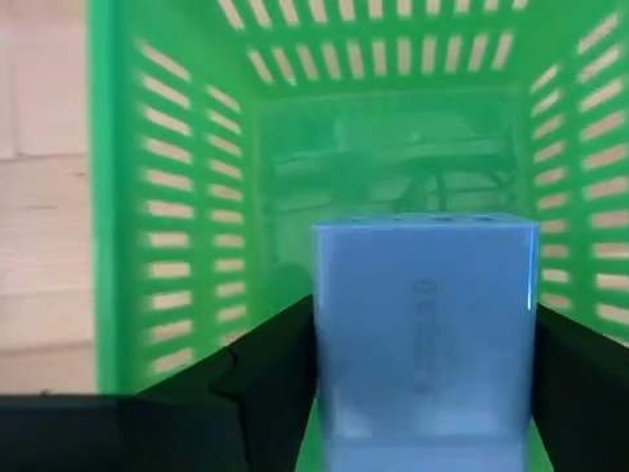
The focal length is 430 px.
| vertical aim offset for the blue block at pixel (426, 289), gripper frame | up 1.9 cm |
